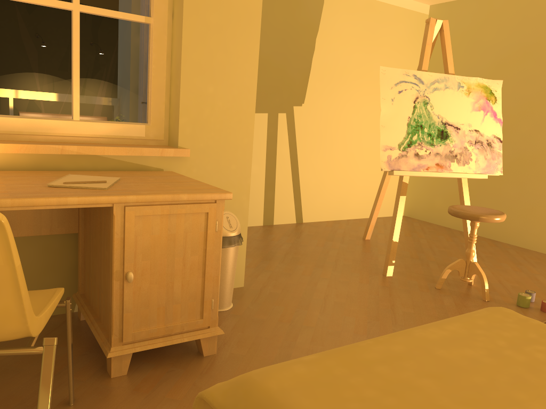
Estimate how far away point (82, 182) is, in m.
1.834
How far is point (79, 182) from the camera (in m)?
1.902
